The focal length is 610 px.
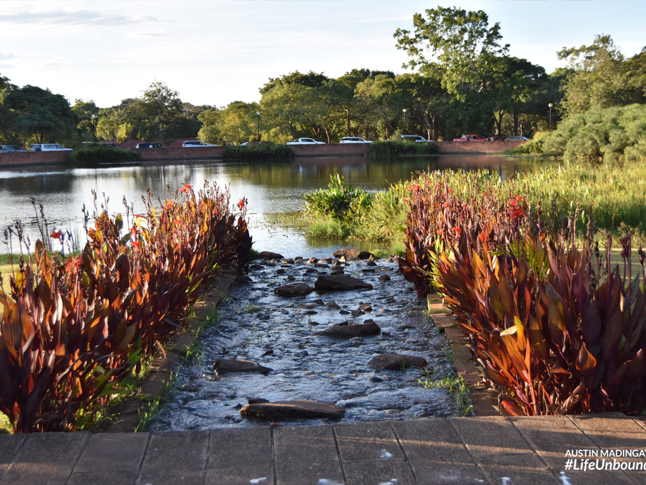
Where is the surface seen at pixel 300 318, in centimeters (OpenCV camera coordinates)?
(-21, 72, 573)

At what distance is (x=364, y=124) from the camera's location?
196ft

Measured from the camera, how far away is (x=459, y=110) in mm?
55315

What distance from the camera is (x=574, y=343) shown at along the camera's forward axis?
2.85m

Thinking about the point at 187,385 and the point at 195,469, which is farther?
the point at 187,385

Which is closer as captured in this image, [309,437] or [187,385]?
[309,437]

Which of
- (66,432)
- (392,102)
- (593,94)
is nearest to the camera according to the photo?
(66,432)

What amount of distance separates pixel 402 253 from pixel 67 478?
6.28 m

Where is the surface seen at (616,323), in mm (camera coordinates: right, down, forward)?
(1327, 365, 2790)

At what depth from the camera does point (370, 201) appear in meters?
13.1

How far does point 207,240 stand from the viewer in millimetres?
6158

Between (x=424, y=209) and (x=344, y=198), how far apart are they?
633cm

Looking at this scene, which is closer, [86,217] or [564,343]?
[564,343]

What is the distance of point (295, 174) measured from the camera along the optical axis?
32.4m

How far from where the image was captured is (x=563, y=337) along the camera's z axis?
2.83 m

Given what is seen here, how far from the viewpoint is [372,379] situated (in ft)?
13.3

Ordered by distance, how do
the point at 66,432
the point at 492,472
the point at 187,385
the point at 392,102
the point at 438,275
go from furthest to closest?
1. the point at 392,102
2. the point at 438,275
3. the point at 187,385
4. the point at 66,432
5. the point at 492,472

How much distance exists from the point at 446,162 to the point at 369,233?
92.6 feet

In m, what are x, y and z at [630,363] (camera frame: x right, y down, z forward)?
(1.40, 0.55, 2.81)

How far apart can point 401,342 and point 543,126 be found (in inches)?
2447

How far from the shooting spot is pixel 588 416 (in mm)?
2737

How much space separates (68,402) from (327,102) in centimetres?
5534

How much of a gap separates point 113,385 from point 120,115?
249ft
